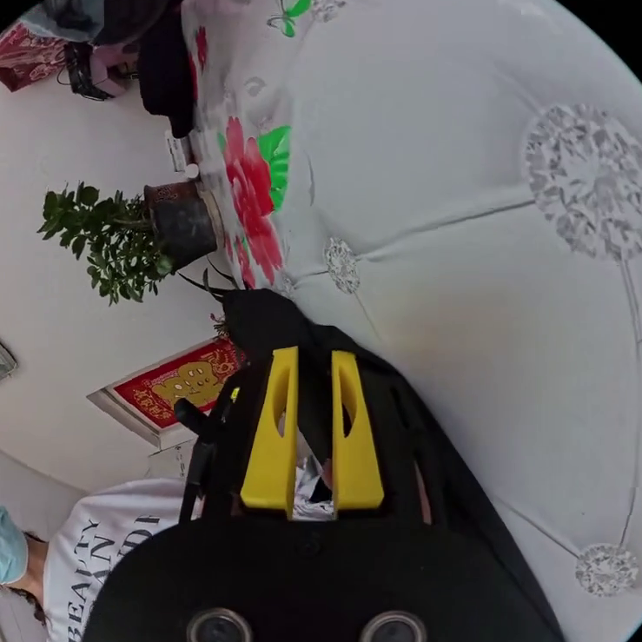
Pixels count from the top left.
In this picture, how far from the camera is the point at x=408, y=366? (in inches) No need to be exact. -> 4 inches
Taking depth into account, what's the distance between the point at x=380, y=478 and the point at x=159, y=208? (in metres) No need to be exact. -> 0.68 metres
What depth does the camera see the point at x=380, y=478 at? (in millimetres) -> 60 millimetres
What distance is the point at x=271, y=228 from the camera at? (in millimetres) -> 220 millimetres
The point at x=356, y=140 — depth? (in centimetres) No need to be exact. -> 8 centimetres
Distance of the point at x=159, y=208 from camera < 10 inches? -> No
